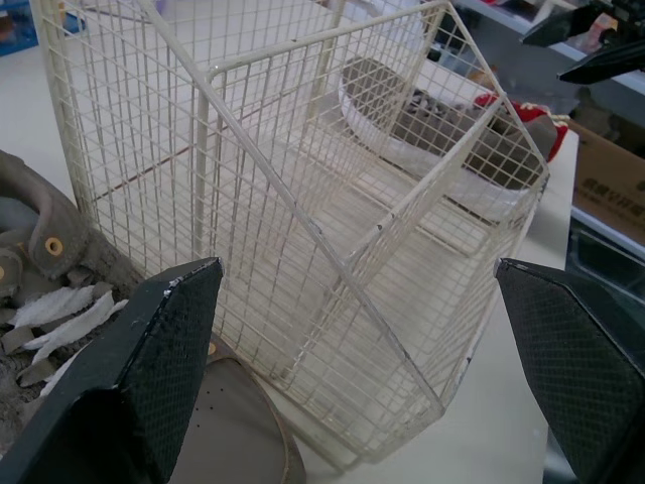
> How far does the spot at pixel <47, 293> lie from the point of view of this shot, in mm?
188
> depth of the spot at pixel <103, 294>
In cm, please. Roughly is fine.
20
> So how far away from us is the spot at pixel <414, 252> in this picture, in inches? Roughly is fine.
15
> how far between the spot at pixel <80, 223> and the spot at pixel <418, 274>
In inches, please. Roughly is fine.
10
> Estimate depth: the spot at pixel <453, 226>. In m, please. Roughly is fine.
0.41
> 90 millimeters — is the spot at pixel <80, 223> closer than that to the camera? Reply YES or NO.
NO
